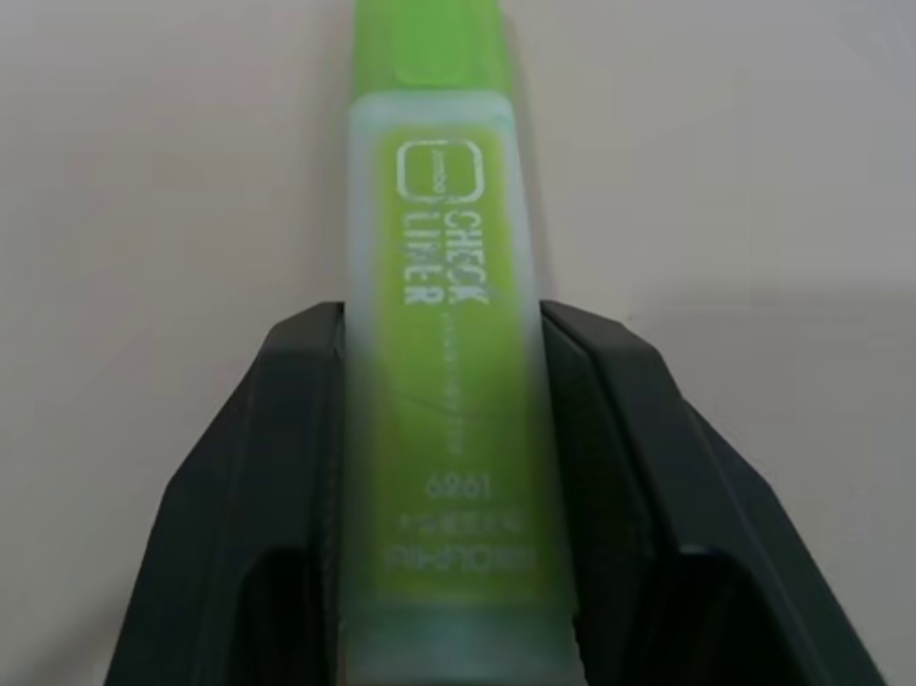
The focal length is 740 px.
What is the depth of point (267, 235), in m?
0.104
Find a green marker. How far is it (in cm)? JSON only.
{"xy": [456, 565], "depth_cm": 7.6}
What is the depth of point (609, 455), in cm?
6.6
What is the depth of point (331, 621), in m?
0.064
